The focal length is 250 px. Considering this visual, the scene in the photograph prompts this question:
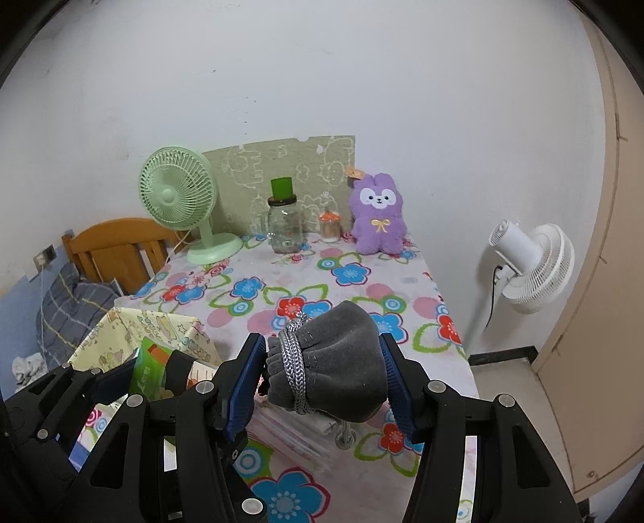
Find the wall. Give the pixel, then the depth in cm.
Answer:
[322, 81], 50.2 cm

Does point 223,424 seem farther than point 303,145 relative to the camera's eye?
No

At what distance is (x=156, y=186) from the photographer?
450 mm

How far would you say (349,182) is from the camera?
2.135 ft

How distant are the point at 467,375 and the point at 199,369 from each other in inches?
13.00

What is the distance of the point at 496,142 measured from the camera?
0.517 metres

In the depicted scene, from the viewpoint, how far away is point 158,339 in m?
0.308

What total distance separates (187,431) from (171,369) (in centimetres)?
6.8

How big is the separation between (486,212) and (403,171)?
1.018 feet

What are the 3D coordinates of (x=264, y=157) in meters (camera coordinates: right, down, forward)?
(-0.156, -0.333, 0.630)

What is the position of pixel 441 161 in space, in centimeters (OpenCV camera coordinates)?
(34.2, -32.1, 58.3)

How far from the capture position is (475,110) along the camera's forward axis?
1.575 ft

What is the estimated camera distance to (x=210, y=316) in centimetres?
42.9

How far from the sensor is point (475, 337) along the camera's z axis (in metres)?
0.915

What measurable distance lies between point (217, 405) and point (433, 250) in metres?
0.779

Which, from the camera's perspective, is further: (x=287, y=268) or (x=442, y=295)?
(x=442, y=295)

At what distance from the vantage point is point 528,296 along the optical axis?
1.586ft

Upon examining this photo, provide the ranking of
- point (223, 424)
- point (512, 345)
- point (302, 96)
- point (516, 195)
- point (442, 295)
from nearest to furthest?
point (223, 424) < point (302, 96) < point (516, 195) < point (442, 295) < point (512, 345)
